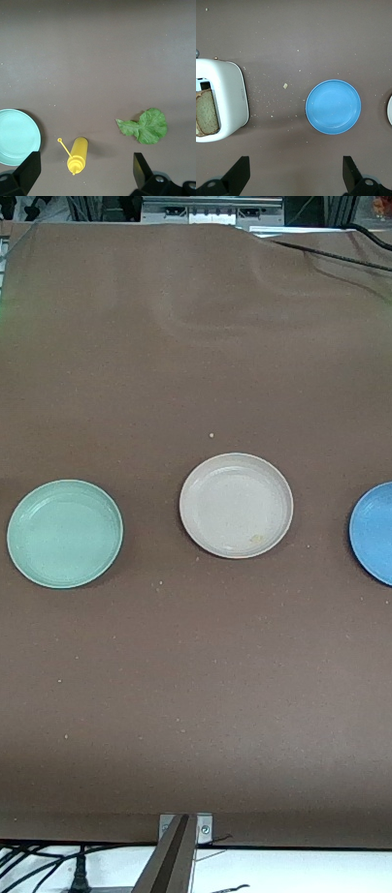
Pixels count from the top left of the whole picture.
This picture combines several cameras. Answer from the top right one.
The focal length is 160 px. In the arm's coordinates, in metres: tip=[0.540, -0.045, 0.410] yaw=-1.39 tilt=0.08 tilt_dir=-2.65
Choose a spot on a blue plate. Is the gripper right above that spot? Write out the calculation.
Blue plate: pixel (333, 106)
Spot straight below the gripper: (301, 98)
Offset right in the picture ≈ 0.117 m
Offset up in the picture ≈ -0.031 m
Picture right, in the arm's axes = (cos(yaw), sin(yaw)) = (cos(-1.39), sin(-1.39)) = (0.180, -0.984)
Picture up, in the arm's axes = (-sin(yaw), cos(yaw)) = (0.984, 0.180)
Move = offset right * picture right + offset up * picture up = 0.117 * (0.180, -0.984) + (-0.031) * (0.984, 0.180) = (-0.009, -0.121) m
New position = tip + move = (0.540, -0.045) + (-0.009, -0.121) = (0.531, -0.166) m
Distance to move = sqrt((-0.009)^2 + (-0.121)^2) = 0.121 m
Lined up (within 0.02 m)? 0.121 >= 0.02, so no
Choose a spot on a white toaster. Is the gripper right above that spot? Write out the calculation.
White toaster: pixel (230, 94)
Spot straight below the gripper: (301, 98)
Offset right in the picture ≈ -0.194 m
Offset up in the picture ≈ 0.038 m
Picture right, in the arm's axes = (cos(yaw), sin(yaw)) = (cos(-1.39), sin(-1.39)) = (0.180, -0.984)
Picture up, in the arm's axes = (-sin(yaw), cos(yaw)) = (0.984, 0.180)
Move = offset right * picture right + offset up * picture up = -0.194 * (0.180, -0.984) + 0.038 * (0.984, 0.180) = (0.002, 0.198) m
New position = tip + move = (0.540, -0.045) + (0.002, 0.198) = (0.542, 0.153) m
Distance to move = sqrt(0.002^2 + 0.198^2) = 0.198 m
Lined up (within 0.02 m)? 0.198 >= 0.02, so no
